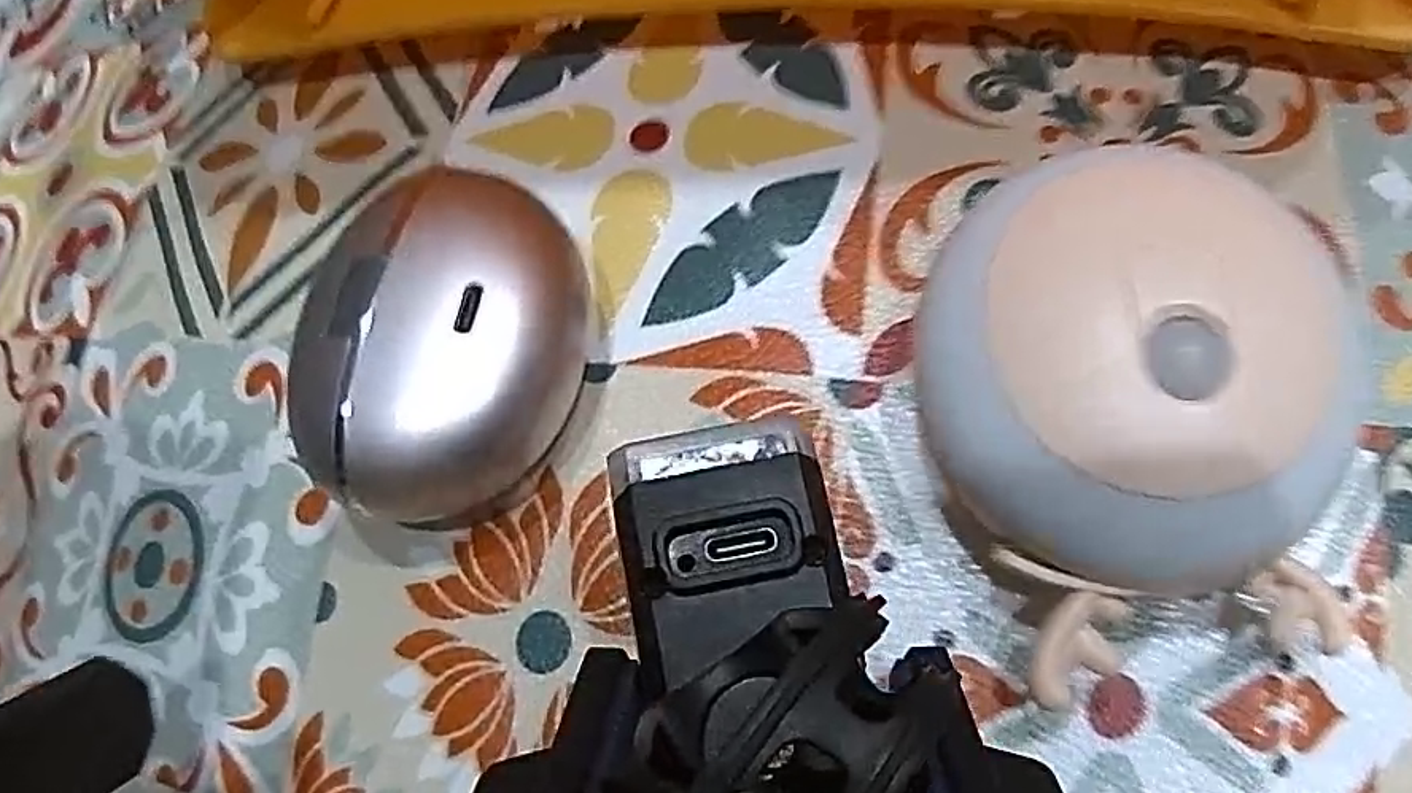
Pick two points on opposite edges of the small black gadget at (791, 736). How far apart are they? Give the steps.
Physical size ≈ 3.0 cm
Edges: (636, 730), (922, 742)
Apparent size = sqrt((922 - 636)^2 + (742 - 730)^2) = 286 px
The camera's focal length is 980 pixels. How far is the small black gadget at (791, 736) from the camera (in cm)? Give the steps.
Depth = focal length * physical size / apparent size = 980 * 3.0 / 286 = 10.3 cm
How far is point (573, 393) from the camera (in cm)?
15.9
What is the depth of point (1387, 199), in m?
0.16
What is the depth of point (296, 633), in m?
0.16
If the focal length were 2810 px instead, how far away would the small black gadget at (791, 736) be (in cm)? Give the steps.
Depth = focal length * physical size / apparent size = 2810 * 3.0 / 286 = 29.5 cm
